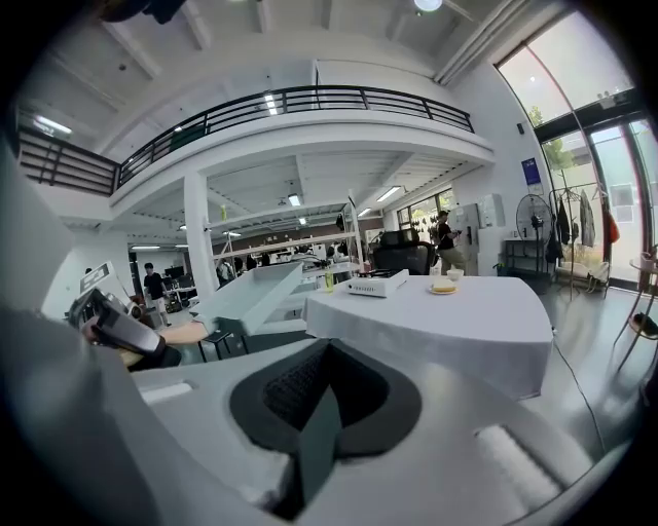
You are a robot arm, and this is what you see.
Question: In this picture, how far from the camera is the spot at <321, 310>?
Answer: ~0.82m.

Question: I need to know which of the spot at <437, 164> and the spot at <210, 181> is farther from the camera.
Answer: The spot at <437, 164>.

Question: hey which is further back, the spot at <458, 241> or the spot at <454, 149>
Answer: The spot at <458, 241>.

Question: Could you estimate how far the spot at <329, 166> is from the camera?
Answer: ~2.77m.

